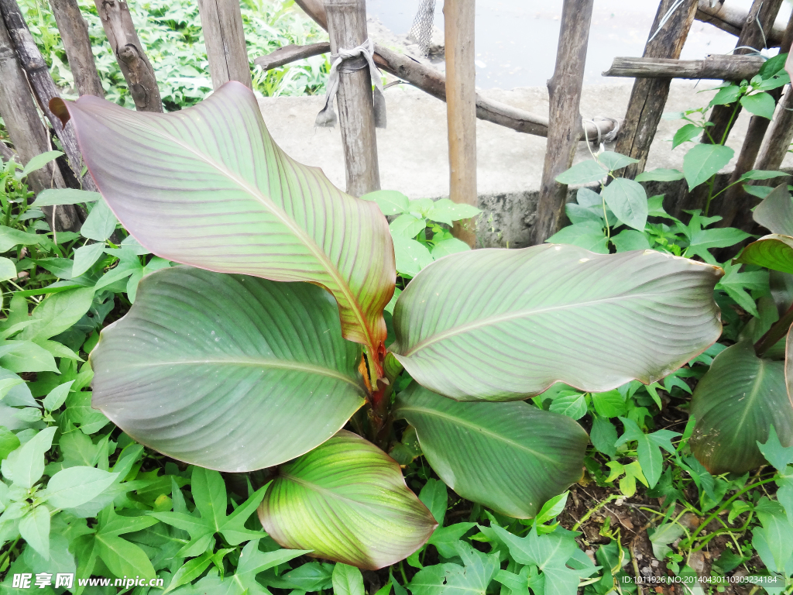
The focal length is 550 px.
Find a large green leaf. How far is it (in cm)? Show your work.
Pixel: (237, 200)
Edges: (56, 104), (392, 286)
Size in the image = √((392 − 56)² + (286 − 104)²) = 382 px
Real size ≈ 48.2 cm
Distance = focal length × real size ÷ size in the image = 550 × 48.2 ÷ 382 = 69.4 cm
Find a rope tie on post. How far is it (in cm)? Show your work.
Pixel: (352, 66)
Edges: (334, 125), (367, 39)
Size in the image = √((367 − 334)² + (125 − 39)²) = 92 px
Real size ≈ 15.9 cm
Distance = focal length × real size ÷ size in the image = 550 × 15.9 ÷ 92 = 95.1 cm
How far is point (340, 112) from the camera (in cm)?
101.2
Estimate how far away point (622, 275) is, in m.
0.707
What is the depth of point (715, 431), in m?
0.891
